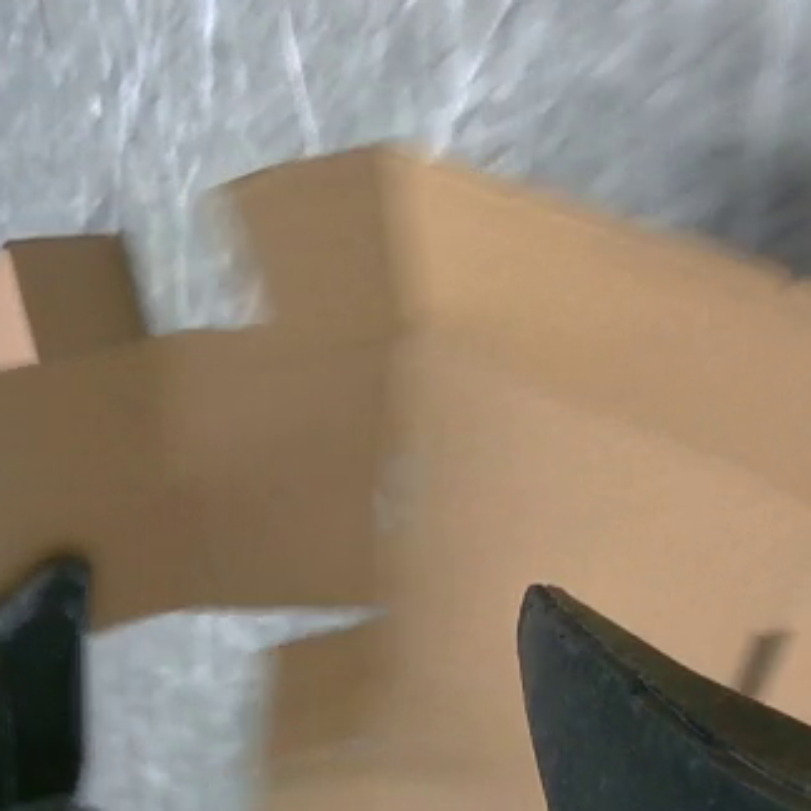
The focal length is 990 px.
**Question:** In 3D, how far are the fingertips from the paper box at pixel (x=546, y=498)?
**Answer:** 5.9 in

